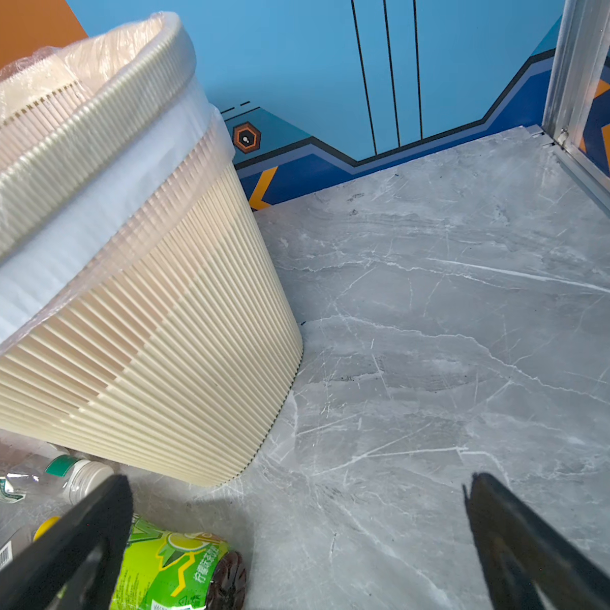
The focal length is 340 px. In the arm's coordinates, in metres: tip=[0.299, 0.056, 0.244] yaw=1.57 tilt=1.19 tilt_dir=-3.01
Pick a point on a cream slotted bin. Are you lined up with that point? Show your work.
Cream slotted bin: at (145, 373)
Spot straight below the gripper: (393, 562)
Offset right in the image: about -0.110 m
Offset up in the image: about 0.078 m
Image right, in the arm's axes = (cos(yaw), sin(yaw)) = (cos(1.57), sin(1.57)) = (0.001, 1.000)
Image up, in the arm's axes = (-sin(yaw), cos(yaw)) = (-1.000, 0.001)
Move = offset right * image right + offset up * image up = -0.110 * (0.001, 1.000) + 0.078 * (-1.000, 0.001) = (-0.078, -0.110) m
Target = tip + move = (0.299, 0.056) + (-0.078, -0.110) = (0.221, -0.054) m
Distance to move = sqrt((-0.078)^2 + (-0.110)^2) = 0.135 m
Lined up (within 0.02 m)? 0.135 >= 0.02, so no
